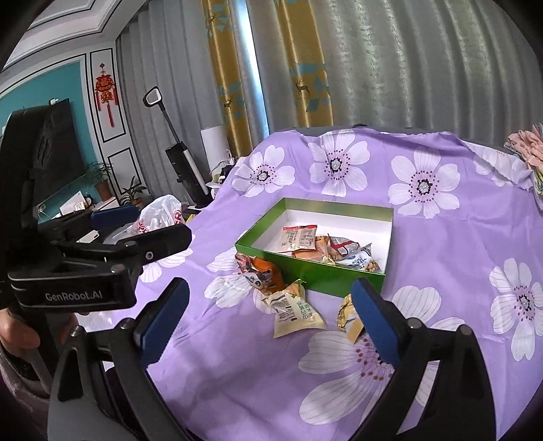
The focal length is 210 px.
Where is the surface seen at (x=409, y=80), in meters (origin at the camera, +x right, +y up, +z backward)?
(0.656, 0.677, -0.658)

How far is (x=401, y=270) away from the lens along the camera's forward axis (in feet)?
1.08

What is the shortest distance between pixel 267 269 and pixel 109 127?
257.7 centimetres

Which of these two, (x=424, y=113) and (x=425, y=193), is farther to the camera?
(x=424, y=113)

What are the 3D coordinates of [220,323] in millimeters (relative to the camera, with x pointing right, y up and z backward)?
(-88, -171, -313)

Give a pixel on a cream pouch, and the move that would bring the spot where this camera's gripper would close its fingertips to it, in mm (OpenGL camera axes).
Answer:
(293, 311), offset (29, -95, -154)

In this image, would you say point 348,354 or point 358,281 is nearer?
point 358,281

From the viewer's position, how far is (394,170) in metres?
0.55

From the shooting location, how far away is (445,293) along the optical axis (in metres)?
0.25

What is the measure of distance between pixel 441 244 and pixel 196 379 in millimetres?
528

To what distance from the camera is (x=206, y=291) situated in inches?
15.09

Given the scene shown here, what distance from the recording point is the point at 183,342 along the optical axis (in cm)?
27.7

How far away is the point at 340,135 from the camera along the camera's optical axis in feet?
2.08

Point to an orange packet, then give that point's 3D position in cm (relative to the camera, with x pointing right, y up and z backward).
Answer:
(259, 269), at (-2.0, -7.3, -31.1)

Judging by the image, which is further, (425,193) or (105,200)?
(105,200)

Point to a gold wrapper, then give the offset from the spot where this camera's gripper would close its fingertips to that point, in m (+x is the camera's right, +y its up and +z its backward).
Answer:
(347, 313), offset (0.100, -0.088, -0.120)

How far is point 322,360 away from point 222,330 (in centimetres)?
16.5

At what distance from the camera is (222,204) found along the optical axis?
716 millimetres

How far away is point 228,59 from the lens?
103.6 centimetres

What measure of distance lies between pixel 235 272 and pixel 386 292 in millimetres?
296
